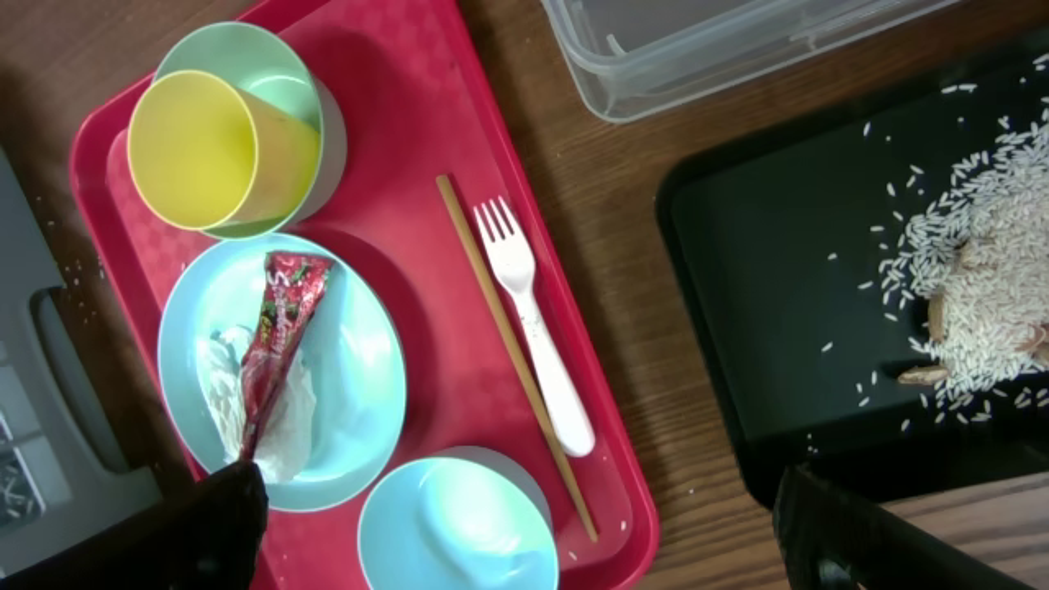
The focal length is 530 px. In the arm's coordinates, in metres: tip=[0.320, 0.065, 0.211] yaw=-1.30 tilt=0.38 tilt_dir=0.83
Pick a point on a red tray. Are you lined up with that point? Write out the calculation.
Red tray: pixel (384, 48)
Where the gripper would land: (600, 314)
Gap right in the image ≈ -0.132 m
Gap up in the image ≈ 0.157 m
Image right, in the arm's axes = (cos(yaw), sin(yaw)) = (cos(-1.30), sin(-1.30)) = (0.267, -0.964)
Image up, in the arm's axes = (-sin(yaw), cos(yaw)) = (0.964, 0.267)
Move = gap right × image right + gap up × image up = -0.132 × (0.267, -0.964) + 0.157 × (0.964, 0.267) = (0.116, 0.169) m
Goal = tip + move = (0.320, 0.065) + (0.116, 0.169) = (0.436, 0.234) m
Distance to move = √(0.116² + 0.169²) = 0.205 m
Lined up (within 0.02 m)? 0.205 ≥ 0.02, so no
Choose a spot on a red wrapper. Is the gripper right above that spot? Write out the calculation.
Red wrapper: pixel (297, 271)
Where the gripper would land: (600, 314)
Gap right in the image ≈ -0.189 m
Gap up in the image ≈ 0.021 m
Image right, in the arm's axes = (cos(yaw), sin(yaw)) = (cos(-1.30), sin(-1.30)) = (0.267, -0.964)
Image up, in the arm's axes = (-sin(yaw), cos(yaw)) = (0.964, 0.267)
Move = gap right × image right + gap up × image up = -0.189 × (0.267, -0.964) + 0.021 × (0.964, 0.267) = (-0.030, 0.188) m
Goal = tip + move = (0.320, 0.065) + (-0.030, 0.188) = (0.290, 0.253) m
Distance to move = √((-0.030)² + 0.188²) = 0.190 m
Lined up (within 0.02 m)? 0.190 ≥ 0.02, so no
